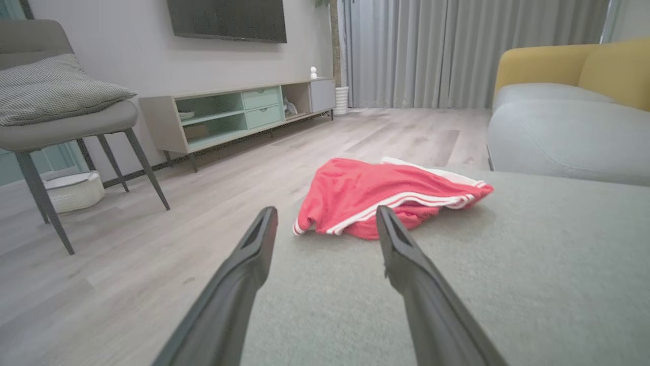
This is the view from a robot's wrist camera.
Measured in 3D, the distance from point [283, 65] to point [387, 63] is 5.4 ft.
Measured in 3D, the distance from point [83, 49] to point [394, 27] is 10.9 ft.
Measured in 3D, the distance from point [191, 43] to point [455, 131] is 7.4 ft.
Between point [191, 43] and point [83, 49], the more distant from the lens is point [191, 43].
